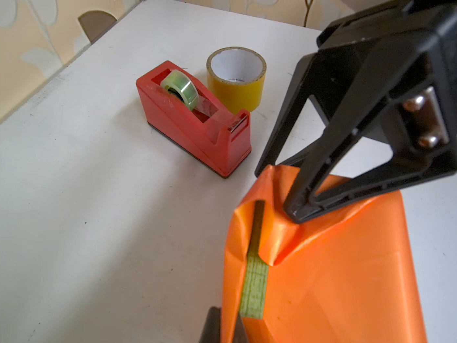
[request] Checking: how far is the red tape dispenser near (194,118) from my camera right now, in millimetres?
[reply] 258 mm.
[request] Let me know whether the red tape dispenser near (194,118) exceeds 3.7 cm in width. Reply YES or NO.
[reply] YES.
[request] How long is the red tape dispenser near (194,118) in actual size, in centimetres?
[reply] 16.3 cm.
